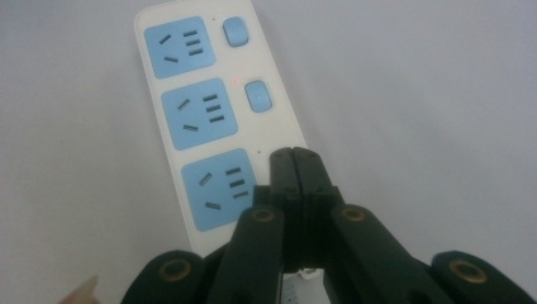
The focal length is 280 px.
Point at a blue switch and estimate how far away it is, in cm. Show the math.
Location: (236, 29)
Edges: (225, 35), (246, 28)
Apparent size = √((246 - 225)² + (35 - 28)²) = 22 px
Actual size ≈ 1.3 cm
Distance from the camera = focal length · actual size / apparent size = 280 · 1.3 / 22 = 16.5 cm
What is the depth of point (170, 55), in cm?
15.4
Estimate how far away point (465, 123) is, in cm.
18.7
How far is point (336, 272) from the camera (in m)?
0.070
